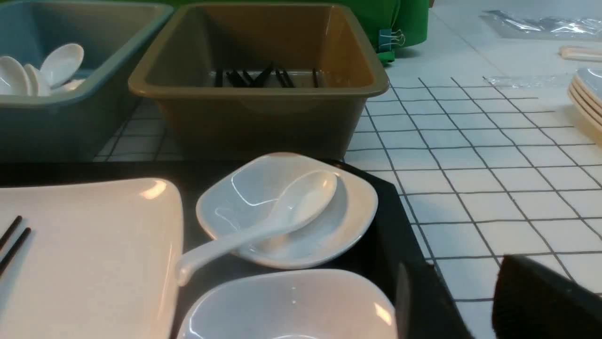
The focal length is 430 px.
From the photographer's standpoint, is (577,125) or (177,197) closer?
(177,197)

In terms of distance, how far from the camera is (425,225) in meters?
0.367

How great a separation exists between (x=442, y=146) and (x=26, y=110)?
39.5cm

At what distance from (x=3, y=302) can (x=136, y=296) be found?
8.6cm

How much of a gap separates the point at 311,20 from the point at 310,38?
1.00 inches

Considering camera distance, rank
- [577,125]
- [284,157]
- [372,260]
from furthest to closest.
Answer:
1. [577,125]
2. [284,157]
3. [372,260]

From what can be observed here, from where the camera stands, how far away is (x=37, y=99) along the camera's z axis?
1.111 feet

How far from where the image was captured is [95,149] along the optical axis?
17.06 inches

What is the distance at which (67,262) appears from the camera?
0.308 m

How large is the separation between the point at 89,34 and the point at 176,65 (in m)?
0.197

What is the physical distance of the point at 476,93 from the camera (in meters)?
0.582

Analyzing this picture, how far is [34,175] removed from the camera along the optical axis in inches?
15.28

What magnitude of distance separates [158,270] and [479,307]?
0.740 feet

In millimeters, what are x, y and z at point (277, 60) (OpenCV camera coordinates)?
(-47, -169, 621)

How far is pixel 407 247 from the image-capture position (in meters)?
0.294

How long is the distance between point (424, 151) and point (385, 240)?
0.193 meters

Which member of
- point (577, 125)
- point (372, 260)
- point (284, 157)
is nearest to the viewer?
point (372, 260)

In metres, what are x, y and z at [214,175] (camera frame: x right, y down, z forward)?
(-0.087, -0.002, 0.391)

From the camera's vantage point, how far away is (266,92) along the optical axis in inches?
14.27

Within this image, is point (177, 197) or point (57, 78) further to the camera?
point (57, 78)

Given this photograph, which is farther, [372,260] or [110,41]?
[110,41]

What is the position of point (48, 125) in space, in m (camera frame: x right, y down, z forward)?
(-0.220, -0.043, 0.361)

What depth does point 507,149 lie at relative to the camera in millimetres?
467
